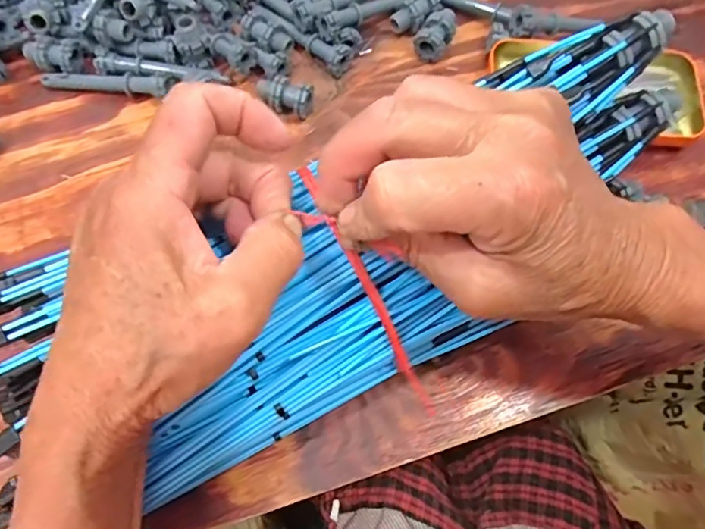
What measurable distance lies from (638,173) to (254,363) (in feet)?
0.974

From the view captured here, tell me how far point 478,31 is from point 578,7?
0.277ft

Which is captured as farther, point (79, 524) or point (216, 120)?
point (216, 120)

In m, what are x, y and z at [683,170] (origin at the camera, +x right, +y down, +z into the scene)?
(0.228, -0.064, 0.385)

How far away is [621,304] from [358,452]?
162mm

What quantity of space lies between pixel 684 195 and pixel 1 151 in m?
0.471

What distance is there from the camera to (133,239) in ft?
0.609

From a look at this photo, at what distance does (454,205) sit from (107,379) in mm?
126

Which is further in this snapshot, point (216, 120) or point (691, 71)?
point (691, 71)

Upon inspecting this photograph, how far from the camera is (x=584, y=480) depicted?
0.510 metres

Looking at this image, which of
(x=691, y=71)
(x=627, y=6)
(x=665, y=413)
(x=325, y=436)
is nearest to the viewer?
(x=325, y=436)

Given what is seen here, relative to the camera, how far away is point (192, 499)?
305mm

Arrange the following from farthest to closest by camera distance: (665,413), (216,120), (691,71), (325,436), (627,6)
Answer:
(665,413) > (627,6) > (691,71) > (325,436) > (216,120)

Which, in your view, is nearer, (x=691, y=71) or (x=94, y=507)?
(x=94, y=507)

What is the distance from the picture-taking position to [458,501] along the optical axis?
541mm

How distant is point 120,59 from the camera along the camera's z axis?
409 millimetres

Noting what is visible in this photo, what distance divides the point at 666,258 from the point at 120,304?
0.203 meters

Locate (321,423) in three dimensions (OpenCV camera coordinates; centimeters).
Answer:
(-1.7, 8.9, 31.4)

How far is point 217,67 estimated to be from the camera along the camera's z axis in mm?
418

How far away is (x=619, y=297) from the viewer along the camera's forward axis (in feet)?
0.712

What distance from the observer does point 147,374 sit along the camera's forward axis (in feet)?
0.601

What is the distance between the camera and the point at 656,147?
39.1cm

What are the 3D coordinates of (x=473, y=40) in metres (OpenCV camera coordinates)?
(0.093, -0.172, 0.429)
